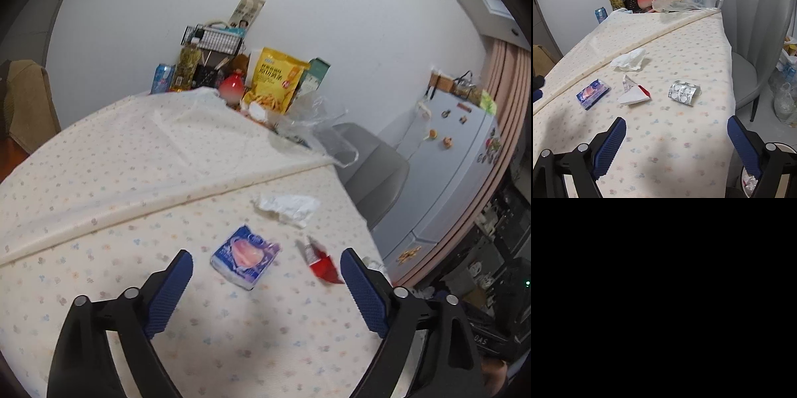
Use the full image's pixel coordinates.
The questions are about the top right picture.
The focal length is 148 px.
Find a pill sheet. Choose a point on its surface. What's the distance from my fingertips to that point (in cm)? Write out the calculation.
Where the fingertips would meet: at (677, 117), depth ~ 12.9 cm
Pill sheet: at (683, 92), depth ~ 22.4 cm
Forward = object depth - fingertip depth = 22.4 - 12.9 = 9.5 cm
Right of the fingertips ~ 1.0 cm
Down from the fingertips ~ -1.4 cm
Straight-line distance = sqrt(forward**2 + right**2 + down**2) = sqrt(9.5**2 + 1.0**2 + (-1.4)**2) = 9.7 cm
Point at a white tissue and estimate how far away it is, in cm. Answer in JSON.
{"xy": [629, 59], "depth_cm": 31.9}
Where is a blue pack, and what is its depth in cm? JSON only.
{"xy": [592, 91], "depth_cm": 28.0}
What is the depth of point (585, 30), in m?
1.26
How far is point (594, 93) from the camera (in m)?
0.27
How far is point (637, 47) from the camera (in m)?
0.42
